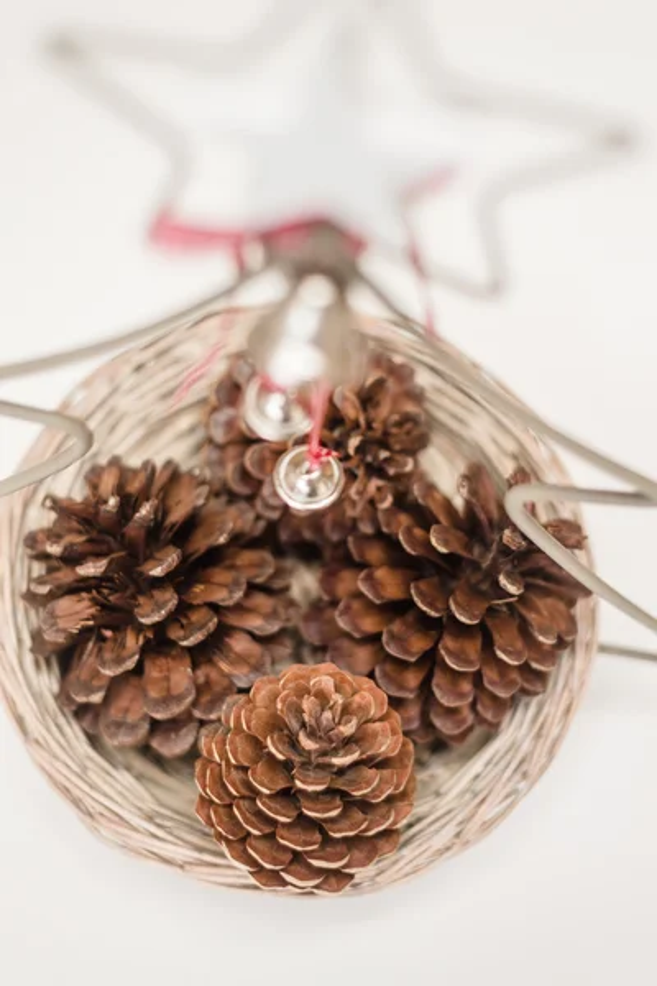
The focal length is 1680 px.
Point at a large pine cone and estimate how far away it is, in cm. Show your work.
Location: (155, 603)
Edges: (132, 469), (178, 755)
Apparent span = √((178 − 132)² + (755 − 469)²) = 290 px
Physical span ≈ 8.0 cm
Depth = focal length × physical span ÷ apparent span = 1680 × 8.0 ÷ 290 = 46.3 cm
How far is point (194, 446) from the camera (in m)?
0.512
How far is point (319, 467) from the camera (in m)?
0.455
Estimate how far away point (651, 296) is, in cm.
55.6
